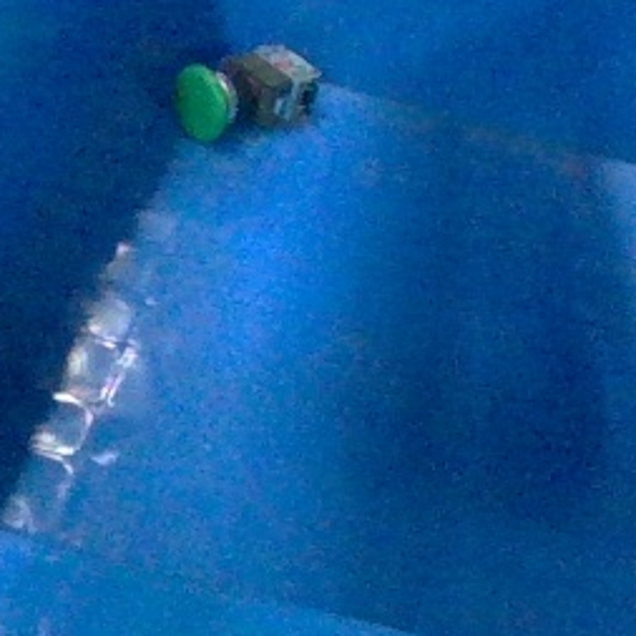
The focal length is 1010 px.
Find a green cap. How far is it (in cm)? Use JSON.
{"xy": [207, 104], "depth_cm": 51.6}
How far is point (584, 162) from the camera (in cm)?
58.3
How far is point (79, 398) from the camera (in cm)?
39.5
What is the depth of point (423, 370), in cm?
44.2
